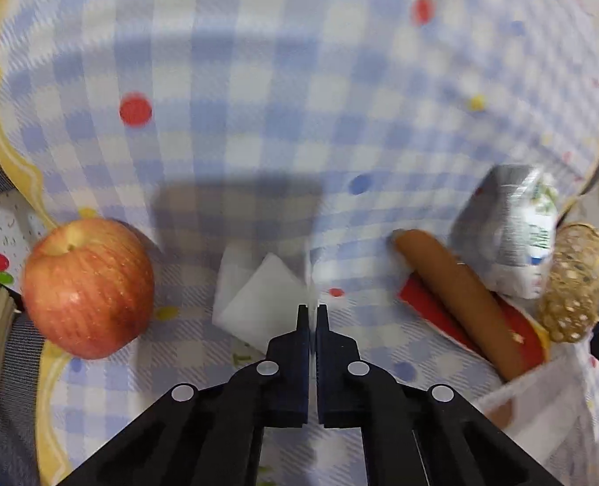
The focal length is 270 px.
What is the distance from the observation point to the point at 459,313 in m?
0.15

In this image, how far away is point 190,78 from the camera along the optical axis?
80 mm

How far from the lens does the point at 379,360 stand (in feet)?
0.45

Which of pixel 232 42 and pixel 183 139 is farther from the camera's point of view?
pixel 183 139

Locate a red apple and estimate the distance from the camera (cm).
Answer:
(87, 286), 9.1 cm

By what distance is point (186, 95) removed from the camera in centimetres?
8.5

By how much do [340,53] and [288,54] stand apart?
0.066ft

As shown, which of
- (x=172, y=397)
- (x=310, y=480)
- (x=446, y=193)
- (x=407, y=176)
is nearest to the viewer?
(x=172, y=397)

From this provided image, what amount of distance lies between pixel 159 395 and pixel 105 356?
0.04 metres

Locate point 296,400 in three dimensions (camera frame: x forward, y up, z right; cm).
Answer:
(6.7, -4.4, -0.1)

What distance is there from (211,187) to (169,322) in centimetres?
8.2

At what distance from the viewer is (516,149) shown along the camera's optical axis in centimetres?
15.2

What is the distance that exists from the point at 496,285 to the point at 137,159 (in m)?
0.24

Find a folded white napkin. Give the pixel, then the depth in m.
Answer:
(259, 300), 0.133 m

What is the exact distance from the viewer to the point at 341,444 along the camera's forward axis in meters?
0.10

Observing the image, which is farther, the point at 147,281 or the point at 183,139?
the point at 147,281

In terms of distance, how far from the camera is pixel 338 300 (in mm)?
169

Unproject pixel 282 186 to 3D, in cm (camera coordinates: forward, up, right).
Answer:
(12.6, 2.7, -0.8)

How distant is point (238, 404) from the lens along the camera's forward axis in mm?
60
